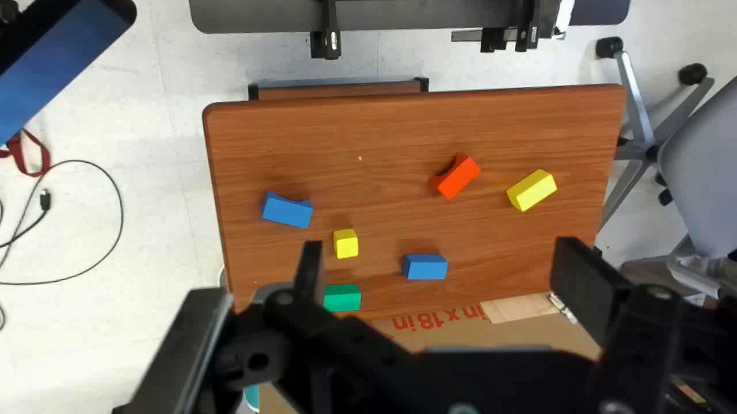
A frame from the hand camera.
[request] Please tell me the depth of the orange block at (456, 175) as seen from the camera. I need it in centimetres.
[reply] Approx. 59.8 cm
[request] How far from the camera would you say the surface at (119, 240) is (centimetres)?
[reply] Approx. 125.3 cm
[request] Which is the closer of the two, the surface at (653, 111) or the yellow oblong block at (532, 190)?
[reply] The yellow oblong block at (532, 190)
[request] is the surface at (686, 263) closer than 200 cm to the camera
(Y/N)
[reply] Y
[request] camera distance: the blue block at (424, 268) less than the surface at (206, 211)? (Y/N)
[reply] Y
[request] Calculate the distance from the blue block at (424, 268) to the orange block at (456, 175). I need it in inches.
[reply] Approx. 5.9 in
